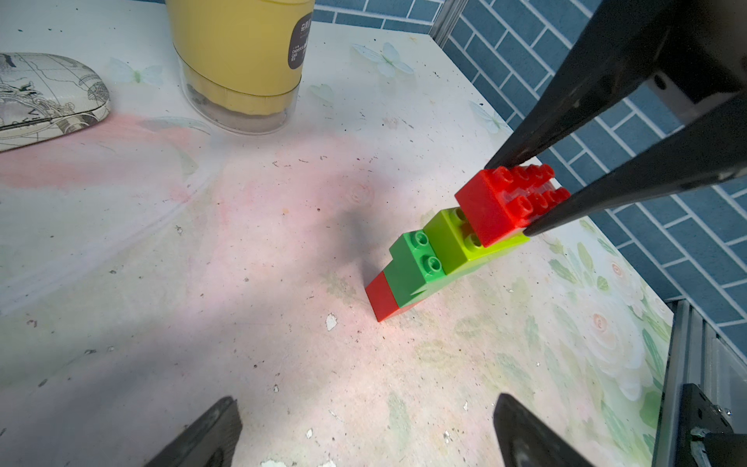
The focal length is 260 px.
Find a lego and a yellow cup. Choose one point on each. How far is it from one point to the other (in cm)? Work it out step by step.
Lego: at (504, 198), depth: about 11.6 cm
Yellow cup: at (239, 41), depth: about 19.1 cm
Difference across the image: about 19.6 cm
Depth difference = 19.1 - 11.6 = 7.5 cm
Distance = sqrt(difference across the image^2 + depth difference^2) = sqrt(19.6^2 + 7.5^2) = 21.0 cm
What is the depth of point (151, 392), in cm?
15.6
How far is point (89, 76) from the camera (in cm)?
19.8
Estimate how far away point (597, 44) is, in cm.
8.9
